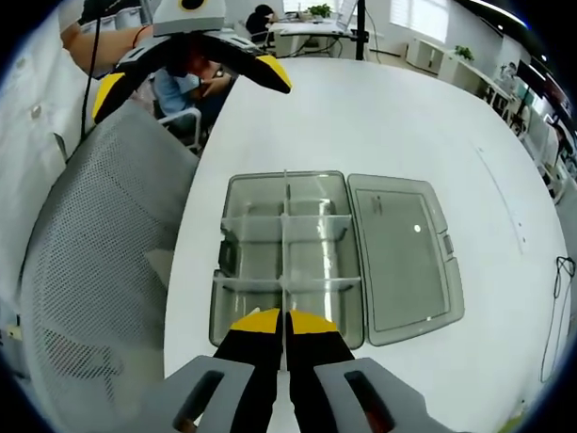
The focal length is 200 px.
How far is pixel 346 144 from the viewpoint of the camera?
0.279 m

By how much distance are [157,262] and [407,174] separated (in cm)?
35.9

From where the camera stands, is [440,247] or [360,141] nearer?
[440,247]

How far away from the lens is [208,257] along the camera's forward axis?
0.664 ft

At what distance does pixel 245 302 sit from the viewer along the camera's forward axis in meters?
0.175

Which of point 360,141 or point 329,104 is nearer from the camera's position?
point 360,141

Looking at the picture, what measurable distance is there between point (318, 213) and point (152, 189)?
216 millimetres

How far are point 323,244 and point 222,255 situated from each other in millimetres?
101

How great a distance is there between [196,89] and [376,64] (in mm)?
779

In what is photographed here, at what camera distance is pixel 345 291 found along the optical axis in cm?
16.9

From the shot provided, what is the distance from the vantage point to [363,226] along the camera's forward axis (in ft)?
0.584

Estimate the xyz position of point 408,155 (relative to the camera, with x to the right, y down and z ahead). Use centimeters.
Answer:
(19.1, -9.7, 26.4)

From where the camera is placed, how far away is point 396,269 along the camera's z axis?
15.9cm

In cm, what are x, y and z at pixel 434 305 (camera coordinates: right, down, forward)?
(14.0, 8.3, 13.8)

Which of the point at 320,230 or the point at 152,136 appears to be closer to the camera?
the point at 320,230

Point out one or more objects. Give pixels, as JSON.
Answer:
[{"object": "clear divider", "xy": [284, 242]}]

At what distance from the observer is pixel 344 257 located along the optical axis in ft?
0.593

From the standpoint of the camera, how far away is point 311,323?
0.299 ft
